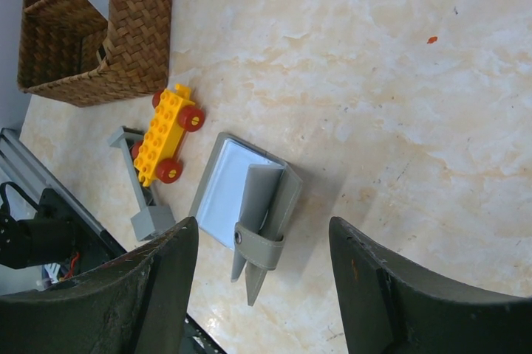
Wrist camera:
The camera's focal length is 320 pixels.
Measured sideways from the fingers, the position of the red wheel @ x=190, y=114 is 8cm to the left.
To be level with the basket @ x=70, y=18, the gripper must still advance 36cm.
Along the tool axis, the red wheel @ x=190, y=114 sits beyond the tool tip by 19cm.
The side-to-side move that centers the gripper on the basket is 27cm to the left.
